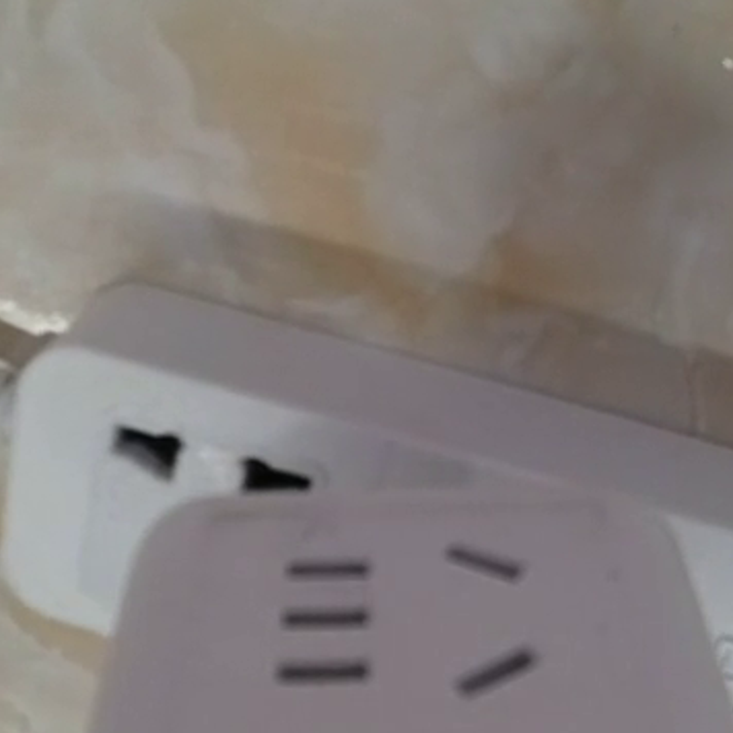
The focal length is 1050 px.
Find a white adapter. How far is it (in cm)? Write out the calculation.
Position in the image: (392, 705)
Edges: (97, 708), (727, 708)
Size in the image = 727 - 97 = 630 px
Real size ≈ 5.2 cm
Depth = focal length * real size / size in the image = 1050 * 5.2 / 630 = 8.7 cm
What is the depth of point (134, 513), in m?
0.15
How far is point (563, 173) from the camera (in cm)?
15.9
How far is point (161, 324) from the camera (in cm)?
15.9
